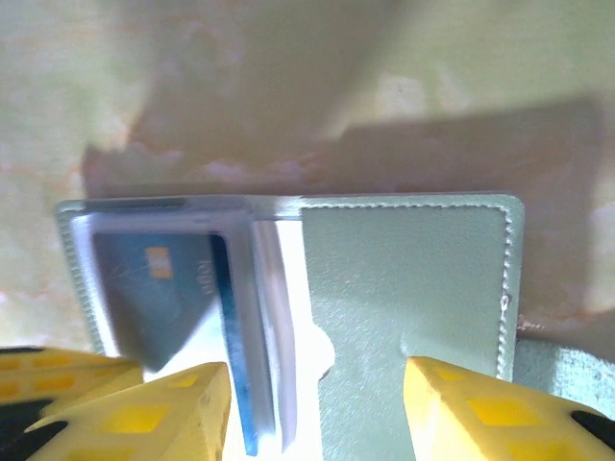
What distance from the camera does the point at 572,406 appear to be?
6.5 centimetres

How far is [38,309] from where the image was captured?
0.579 feet

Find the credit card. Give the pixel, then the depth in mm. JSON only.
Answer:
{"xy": [154, 279], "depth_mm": 126}

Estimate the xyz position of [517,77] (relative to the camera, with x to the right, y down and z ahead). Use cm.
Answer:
(5.0, -3.7, 8.9)

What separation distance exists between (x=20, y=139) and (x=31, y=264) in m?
0.057

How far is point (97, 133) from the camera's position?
0.136 m

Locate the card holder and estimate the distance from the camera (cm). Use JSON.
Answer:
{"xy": [414, 279], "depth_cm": 10.3}

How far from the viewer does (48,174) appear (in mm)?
150

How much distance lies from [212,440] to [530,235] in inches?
3.61

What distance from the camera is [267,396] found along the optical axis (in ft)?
0.422

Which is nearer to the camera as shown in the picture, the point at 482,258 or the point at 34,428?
the point at 34,428

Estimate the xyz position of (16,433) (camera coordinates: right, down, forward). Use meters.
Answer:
(-0.073, 0.050, 0.092)

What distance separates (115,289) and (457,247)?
11.6 centimetres

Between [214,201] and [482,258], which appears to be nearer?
[482,258]

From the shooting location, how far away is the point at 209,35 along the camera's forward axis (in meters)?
0.112

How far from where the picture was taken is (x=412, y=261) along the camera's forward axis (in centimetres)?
10.2

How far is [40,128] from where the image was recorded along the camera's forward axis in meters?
0.145
